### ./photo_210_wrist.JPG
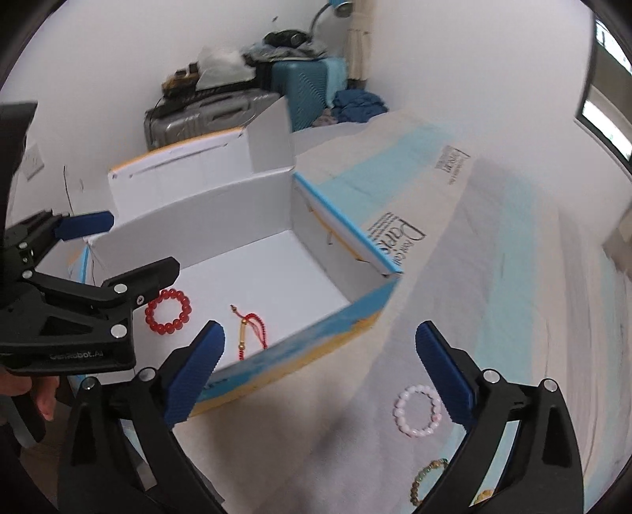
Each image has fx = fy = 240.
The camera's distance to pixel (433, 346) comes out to 3.5 inches.
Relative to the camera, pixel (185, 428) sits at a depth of 7.7 inches.
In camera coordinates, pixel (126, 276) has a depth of 3.6 inches.
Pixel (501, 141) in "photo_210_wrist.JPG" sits 28.6 inches from the camera.
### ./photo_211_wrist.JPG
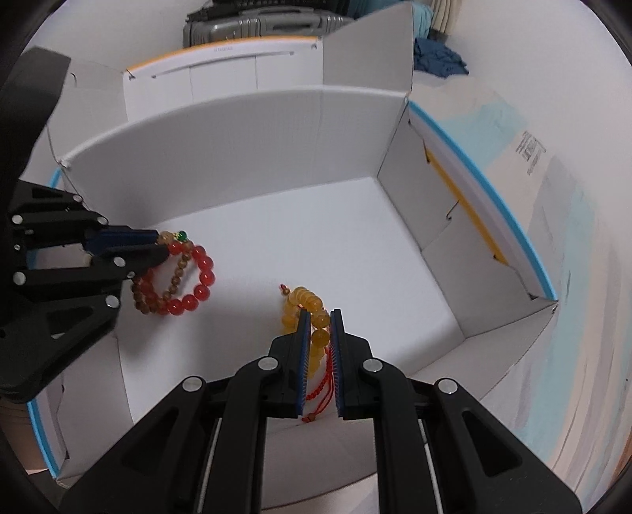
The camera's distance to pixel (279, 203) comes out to 9.8 inches.
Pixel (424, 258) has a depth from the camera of 9.7 inches.
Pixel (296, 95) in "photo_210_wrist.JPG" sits 29.2 inches from the camera.
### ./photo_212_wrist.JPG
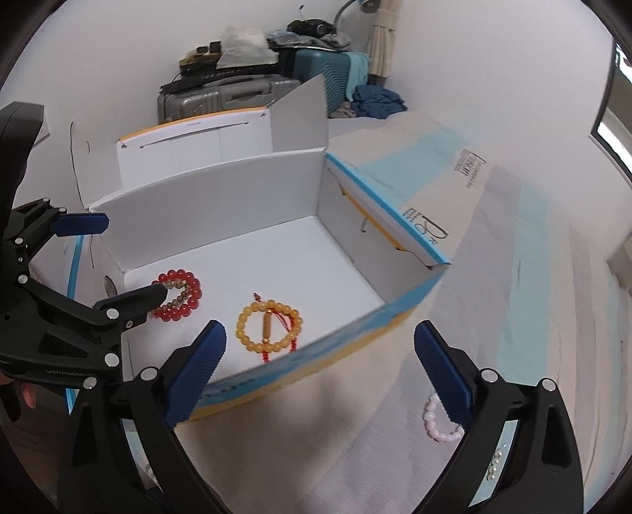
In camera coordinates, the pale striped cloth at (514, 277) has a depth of 16.2 inches.
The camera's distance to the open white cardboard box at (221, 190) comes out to 11.1 inches.
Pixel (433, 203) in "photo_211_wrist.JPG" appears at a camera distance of 8.3 inches.
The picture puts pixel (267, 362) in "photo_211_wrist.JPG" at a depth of 3.0 inches.
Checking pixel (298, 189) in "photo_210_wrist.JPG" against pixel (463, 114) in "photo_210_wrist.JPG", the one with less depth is pixel (298, 189) in "photo_210_wrist.JPG".
